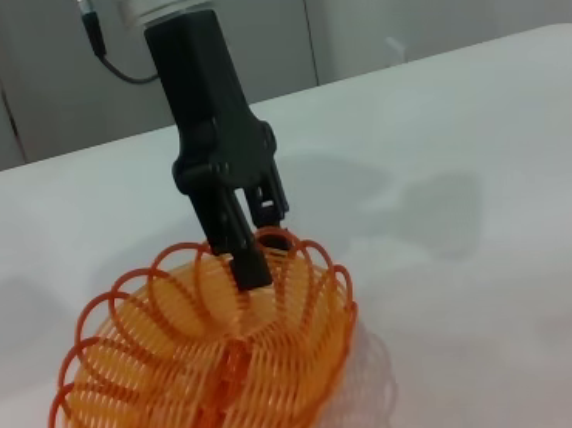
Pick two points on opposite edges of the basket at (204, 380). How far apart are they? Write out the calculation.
Actual span ≈ 13.7 cm
Edge pixels: (67, 355), (347, 355)
Apparent span = 347 - 67 = 280 px
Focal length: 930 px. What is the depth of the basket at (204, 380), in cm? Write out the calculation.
Distance from the camera = focal length × actual span / apparent span = 930 × 13.7 / 280 = 45.5 cm
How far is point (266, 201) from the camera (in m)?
0.52
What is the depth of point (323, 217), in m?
0.63
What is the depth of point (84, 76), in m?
2.18
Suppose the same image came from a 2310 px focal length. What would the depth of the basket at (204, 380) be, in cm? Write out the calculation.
Distance from the camera = focal length × actual span / apparent span = 2310 × 13.7 / 280 = 113.0 cm
